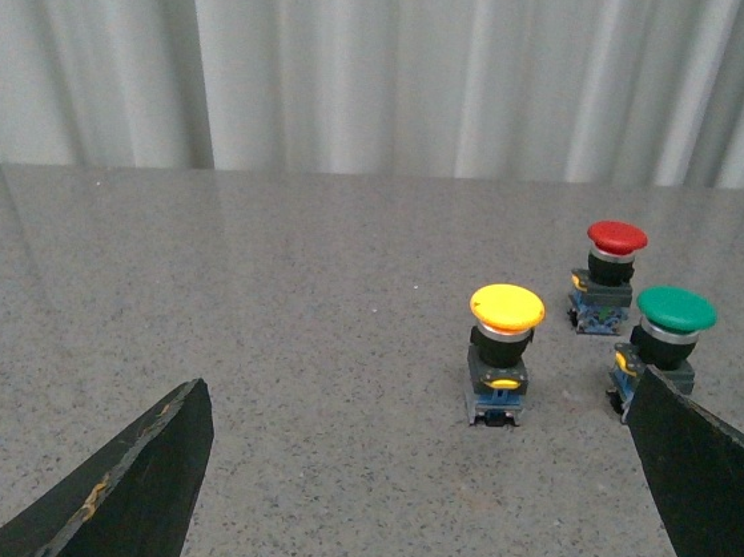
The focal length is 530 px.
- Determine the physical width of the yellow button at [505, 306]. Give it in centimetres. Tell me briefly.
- The yellow button at [505, 306]: about 3.8 centimetres.
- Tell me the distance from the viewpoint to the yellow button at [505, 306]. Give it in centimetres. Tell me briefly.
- Roughly 27.7 centimetres from the viewpoint.
